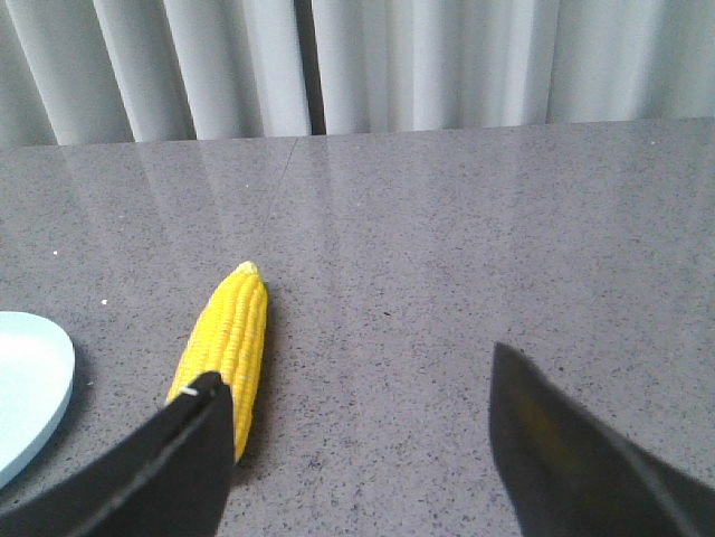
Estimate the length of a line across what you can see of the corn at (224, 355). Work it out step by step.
True size ≈ 4.6 cm
Edge pixels: (186, 346), (259, 364)
Size in pixels = √((259 - 186)² + (364 - 346)²) = 75 px
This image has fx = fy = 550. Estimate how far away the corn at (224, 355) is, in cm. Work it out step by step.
Distance = focal length · true size / size in pixels = 550 · 4.6 / 75 = 33.7 cm
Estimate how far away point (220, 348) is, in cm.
33.1
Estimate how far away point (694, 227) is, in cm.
48.6
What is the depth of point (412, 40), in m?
0.651
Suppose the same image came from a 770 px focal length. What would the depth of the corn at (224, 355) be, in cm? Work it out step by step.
Distance = focal length · true size / size in pixels = 770 · 4.6 / 75 = 47.2 cm
